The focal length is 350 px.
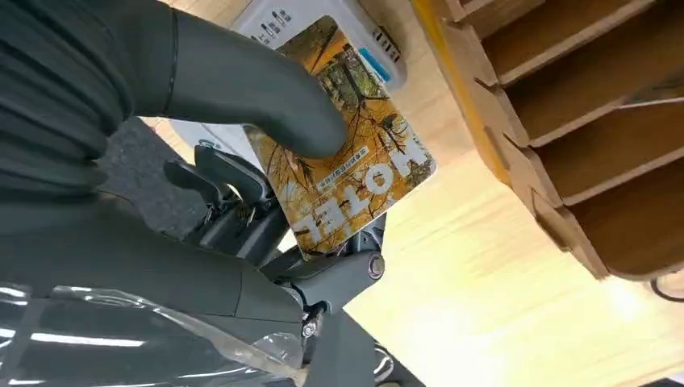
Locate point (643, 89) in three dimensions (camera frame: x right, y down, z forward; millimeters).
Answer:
(101, -36, 116)

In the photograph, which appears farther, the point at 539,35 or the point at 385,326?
the point at 385,326

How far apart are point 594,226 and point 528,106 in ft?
0.19

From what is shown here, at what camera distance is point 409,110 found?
0.23 metres

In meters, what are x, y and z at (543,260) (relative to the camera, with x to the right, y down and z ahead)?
(0.175, 0.056, 0.304)

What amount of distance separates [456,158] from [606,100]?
0.13 meters

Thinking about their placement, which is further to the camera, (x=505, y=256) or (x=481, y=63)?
(x=505, y=256)

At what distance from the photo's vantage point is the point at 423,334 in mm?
351

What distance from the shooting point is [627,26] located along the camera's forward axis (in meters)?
0.15

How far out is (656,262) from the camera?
12.2cm

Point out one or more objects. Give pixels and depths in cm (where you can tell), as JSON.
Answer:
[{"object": "orange autumn-leaf hotel card", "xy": [354, 169]}, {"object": "sensor", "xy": [355, 24], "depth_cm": 17.9}]

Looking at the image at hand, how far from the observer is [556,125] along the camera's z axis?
12.5 centimetres

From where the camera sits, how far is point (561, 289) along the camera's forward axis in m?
0.33

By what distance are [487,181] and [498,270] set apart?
0.09 meters

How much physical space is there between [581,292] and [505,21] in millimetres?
282

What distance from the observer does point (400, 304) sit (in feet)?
1.07

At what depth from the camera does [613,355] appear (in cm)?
38.2

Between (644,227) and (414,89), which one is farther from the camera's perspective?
(414,89)
